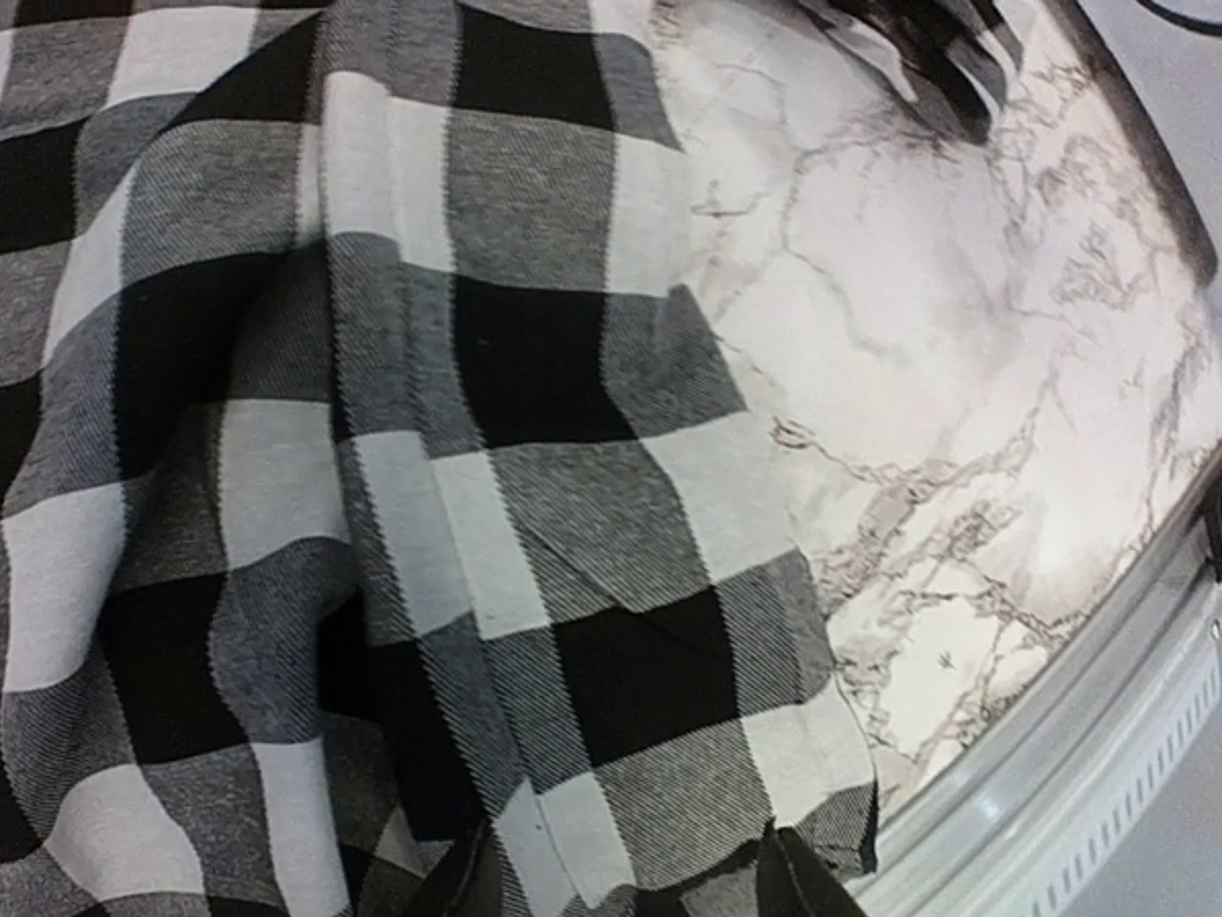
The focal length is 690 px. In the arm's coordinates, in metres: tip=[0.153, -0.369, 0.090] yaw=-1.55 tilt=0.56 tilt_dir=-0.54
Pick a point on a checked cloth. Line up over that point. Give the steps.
Checked cloth: pixel (371, 537)
Spot straight below the gripper: (554, 757)
Error right in the picture ~ -0.036 m
Error up in the picture ~ 0.050 m
Picture right, in the arm's axes = (cos(yaw), sin(yaw)) = (cos(-1.55), sin(-1.55)) = (0.021, -1.000)
Picture up, in the arm's axes = (-sin(yaw), cos(yaw)) = (1.000, 0.021)
Move = error right * picture right + error up * picture up = -0.036 * (0.021, -1.000) + 0.050 * (1.000, 0.021) = (0.049, 0.037) m
New position = tip + move = (0.153, -0.369) + (0.049, 0.037) = (0.202, -0.332) m
Distance to move = sqrt(0.049**2 + 0.037**2) = 0.061 m
Lined up already (within 0.02 m)? 0.061 >= 0.02, so no
